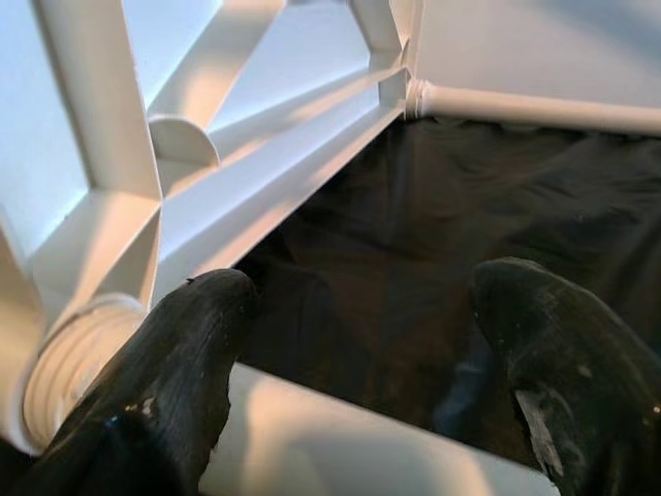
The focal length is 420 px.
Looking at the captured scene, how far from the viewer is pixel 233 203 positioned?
0.922 ft

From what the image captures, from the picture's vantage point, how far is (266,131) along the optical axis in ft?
0.810

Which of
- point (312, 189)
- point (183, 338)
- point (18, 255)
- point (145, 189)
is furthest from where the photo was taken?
point (312, 189)

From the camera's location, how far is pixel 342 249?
264 millimetres

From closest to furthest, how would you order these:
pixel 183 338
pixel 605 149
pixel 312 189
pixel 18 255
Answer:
pixel 183 338 < pixel 18 255 < pixel 312 189 < pixel 605 149

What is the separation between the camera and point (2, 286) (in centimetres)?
12.1

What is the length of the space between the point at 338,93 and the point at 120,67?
22.7 centimetres

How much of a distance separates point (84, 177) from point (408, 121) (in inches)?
16.26

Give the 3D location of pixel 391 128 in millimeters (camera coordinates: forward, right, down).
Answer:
(489, 72, -133)

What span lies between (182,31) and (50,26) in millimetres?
70

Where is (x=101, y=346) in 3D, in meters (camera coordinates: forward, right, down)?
(0.120, -0.066, 0.030)

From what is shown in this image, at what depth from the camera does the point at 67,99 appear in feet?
0.503

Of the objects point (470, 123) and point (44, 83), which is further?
point (470, 123)

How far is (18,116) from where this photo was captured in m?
0.138

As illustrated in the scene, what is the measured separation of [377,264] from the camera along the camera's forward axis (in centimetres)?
24.8

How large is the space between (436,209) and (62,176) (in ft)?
0.778

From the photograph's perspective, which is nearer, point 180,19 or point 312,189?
point 180,19

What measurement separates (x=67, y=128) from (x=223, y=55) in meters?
0.078

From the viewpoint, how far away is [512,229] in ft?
0.916

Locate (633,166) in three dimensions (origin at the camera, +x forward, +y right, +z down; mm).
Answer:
(375, 273, -68)

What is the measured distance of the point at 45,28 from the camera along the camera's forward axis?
0.459ft

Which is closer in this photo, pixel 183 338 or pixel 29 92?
pixel 183 338

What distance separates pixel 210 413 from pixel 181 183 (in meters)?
0.129
